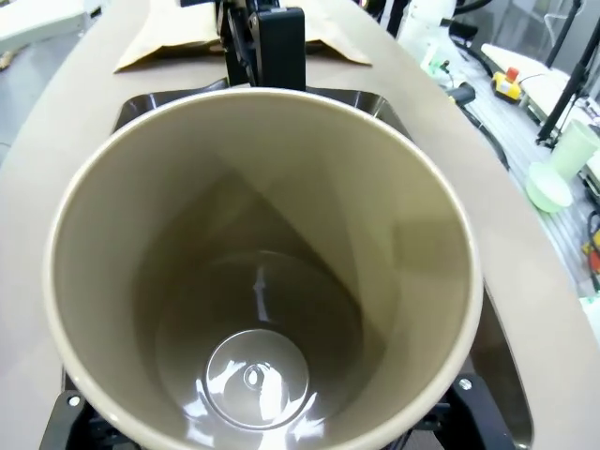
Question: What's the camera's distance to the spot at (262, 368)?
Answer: The spot at (262, 368) sits about 153 millimetres away.

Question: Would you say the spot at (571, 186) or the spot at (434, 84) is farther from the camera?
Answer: The spot at (571, 186) is further away.

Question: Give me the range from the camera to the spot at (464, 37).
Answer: The camera is 1888 millimetres from the spot at (464, 37).

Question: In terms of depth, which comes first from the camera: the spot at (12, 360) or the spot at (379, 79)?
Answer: Closer: the spot at (12, 360)

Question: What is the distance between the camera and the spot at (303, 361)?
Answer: It's about 156 millimetres away.

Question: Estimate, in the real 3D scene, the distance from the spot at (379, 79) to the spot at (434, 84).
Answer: Roughly 100 millimetres in a straight line.

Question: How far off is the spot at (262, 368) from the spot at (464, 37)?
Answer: About 2553 millimetres.

